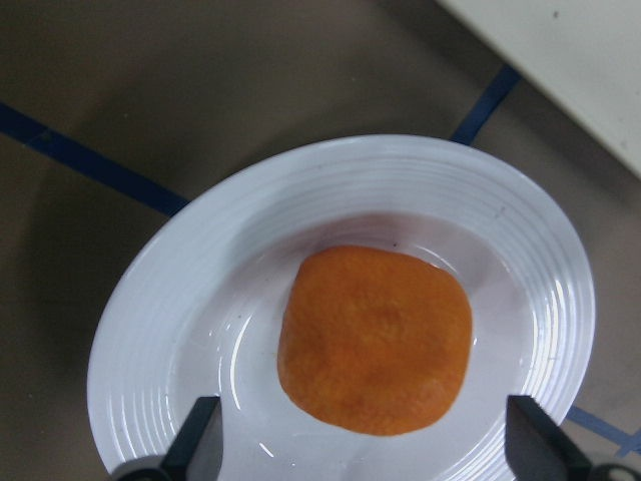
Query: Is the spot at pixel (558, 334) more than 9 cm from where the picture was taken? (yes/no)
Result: Yes
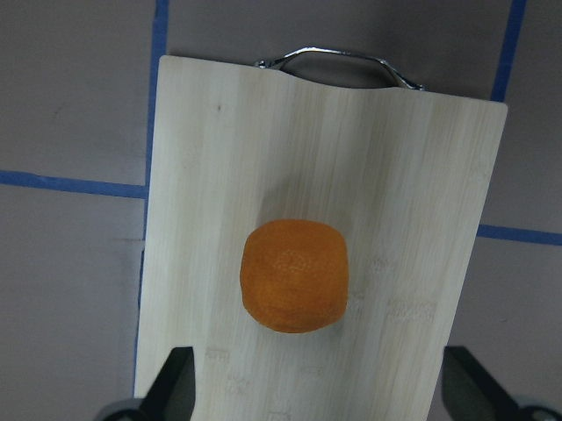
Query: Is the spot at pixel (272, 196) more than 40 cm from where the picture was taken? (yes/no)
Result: No
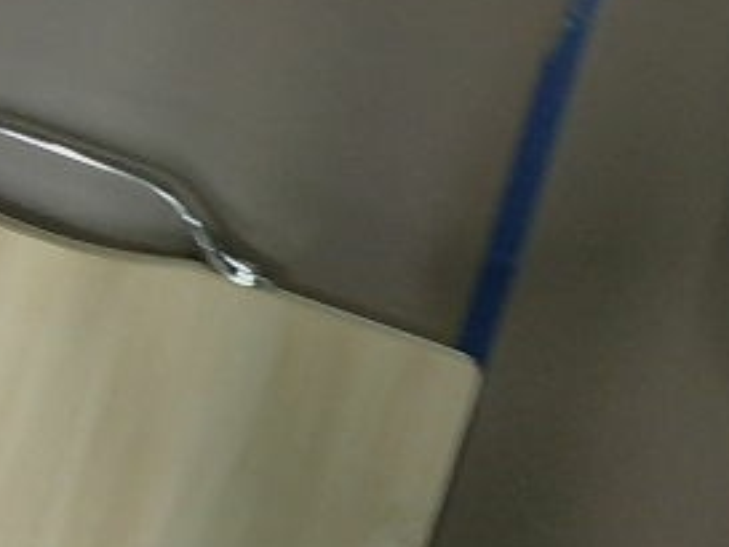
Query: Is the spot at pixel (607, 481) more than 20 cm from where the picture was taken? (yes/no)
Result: Yes
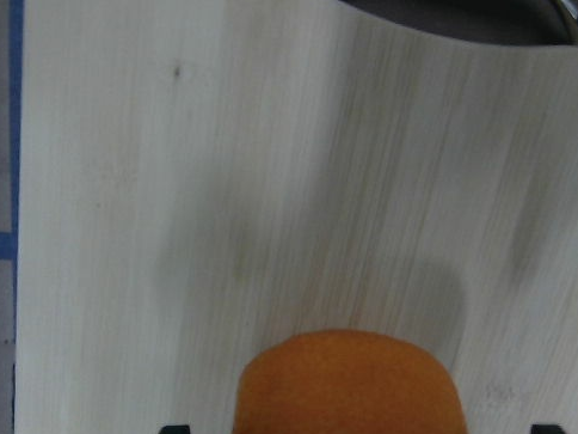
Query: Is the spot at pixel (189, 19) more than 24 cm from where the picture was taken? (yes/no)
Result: No
